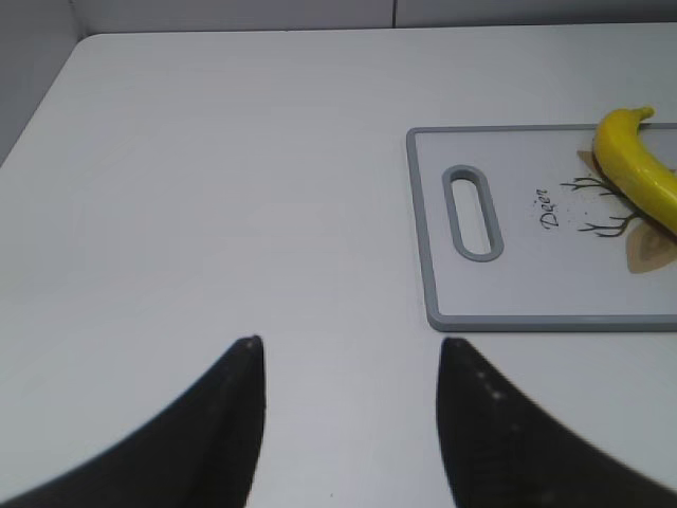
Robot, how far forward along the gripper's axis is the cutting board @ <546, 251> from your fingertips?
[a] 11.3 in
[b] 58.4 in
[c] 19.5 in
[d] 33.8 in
[a] 11.3 in

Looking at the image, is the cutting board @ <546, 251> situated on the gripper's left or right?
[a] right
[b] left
[a] right

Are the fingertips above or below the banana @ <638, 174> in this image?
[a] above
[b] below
[b] below

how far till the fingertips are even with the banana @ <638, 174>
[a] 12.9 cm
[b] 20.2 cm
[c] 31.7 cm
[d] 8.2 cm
[c] 31.7 cm

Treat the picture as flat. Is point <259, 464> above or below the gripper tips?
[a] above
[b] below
[b] below

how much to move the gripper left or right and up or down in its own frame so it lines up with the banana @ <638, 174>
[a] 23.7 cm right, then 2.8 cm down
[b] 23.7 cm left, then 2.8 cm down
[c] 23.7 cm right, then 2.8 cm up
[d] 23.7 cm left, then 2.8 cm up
[a] 23.7 cm right, then 2.8 cm down

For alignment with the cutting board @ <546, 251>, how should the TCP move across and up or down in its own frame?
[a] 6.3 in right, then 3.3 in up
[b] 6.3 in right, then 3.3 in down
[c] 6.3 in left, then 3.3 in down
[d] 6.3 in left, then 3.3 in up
[b] 6.3 in right, then 3.3 in down

